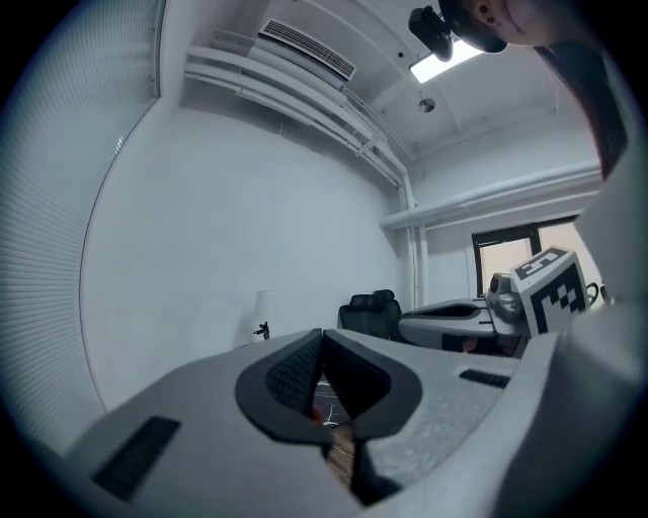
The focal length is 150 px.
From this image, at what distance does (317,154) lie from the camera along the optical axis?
1701mm

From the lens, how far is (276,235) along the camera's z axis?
4.233 feet

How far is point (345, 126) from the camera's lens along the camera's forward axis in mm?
1541

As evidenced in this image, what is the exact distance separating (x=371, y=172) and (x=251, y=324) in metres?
2.810

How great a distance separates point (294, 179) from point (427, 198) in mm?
2102

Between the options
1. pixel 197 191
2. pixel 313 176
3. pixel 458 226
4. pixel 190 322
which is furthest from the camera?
pixel 458 226

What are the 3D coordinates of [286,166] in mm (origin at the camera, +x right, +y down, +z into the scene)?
(-396, -935, 1415)

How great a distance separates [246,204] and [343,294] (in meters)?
1.331

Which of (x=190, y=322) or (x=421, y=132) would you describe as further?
(x=421, y=132)

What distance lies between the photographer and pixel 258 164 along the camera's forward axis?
1234 mm

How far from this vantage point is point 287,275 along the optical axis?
130.6 centimetres

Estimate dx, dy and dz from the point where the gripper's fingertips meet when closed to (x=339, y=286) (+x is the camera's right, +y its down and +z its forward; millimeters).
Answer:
(159, 277, 1550)

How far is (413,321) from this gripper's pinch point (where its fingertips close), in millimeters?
92

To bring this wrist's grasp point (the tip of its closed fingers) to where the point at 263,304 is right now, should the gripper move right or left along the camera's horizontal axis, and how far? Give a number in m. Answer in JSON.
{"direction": "left", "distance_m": 0.366}

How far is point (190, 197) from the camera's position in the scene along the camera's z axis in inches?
34.30

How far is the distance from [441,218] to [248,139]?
2516 mm

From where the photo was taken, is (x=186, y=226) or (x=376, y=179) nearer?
(x=186, y=226)

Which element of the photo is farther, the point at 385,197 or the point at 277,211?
the point at 385,197

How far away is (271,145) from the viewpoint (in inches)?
52.31

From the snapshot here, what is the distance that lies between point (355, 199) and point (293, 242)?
1188 mm

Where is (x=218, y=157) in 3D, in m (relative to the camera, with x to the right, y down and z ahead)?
(-0.899, -0.846, 1.002)

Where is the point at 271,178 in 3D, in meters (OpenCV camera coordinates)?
(-0.496, -0.741, 1.306)

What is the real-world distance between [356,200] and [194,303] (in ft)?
6.975

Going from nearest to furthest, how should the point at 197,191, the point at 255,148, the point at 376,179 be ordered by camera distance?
1. the point at 197,191
2. the point at 255,148
3. the point at 376,179

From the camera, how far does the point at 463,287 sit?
1.678 meters

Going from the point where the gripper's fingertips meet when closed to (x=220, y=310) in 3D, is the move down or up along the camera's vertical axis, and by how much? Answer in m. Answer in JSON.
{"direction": "down", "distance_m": 0.332}

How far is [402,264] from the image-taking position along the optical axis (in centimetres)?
252.1
